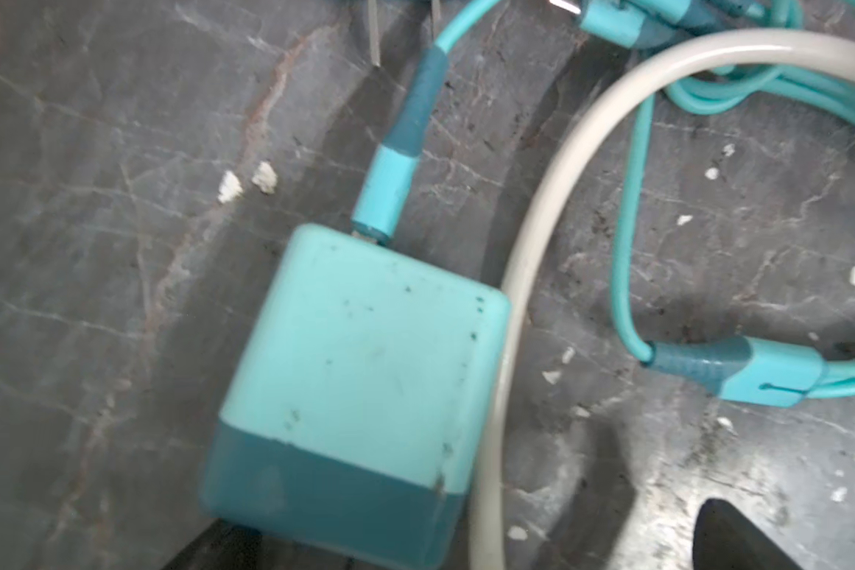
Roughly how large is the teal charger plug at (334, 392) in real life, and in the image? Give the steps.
Real size ≈ 4.1 cm
Endpoints: (239, 362), (479, 438)
Size in the image = √((479 − 239)² + (438 − 362)²) = 252 px
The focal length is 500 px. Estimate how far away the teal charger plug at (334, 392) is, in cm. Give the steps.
Depth = focal length × real size ÷ size in the image = 500 × 4.1 ÷ 252 = 8.1 cm
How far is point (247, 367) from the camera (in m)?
0.081
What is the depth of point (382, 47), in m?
0.113
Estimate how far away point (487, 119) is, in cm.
11.5
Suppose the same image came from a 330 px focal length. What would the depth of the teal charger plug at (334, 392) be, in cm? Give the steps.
Depth = focal length × real size ÷ size in the image = 330 × 4.1 ÷ 252 = 5.4 cm
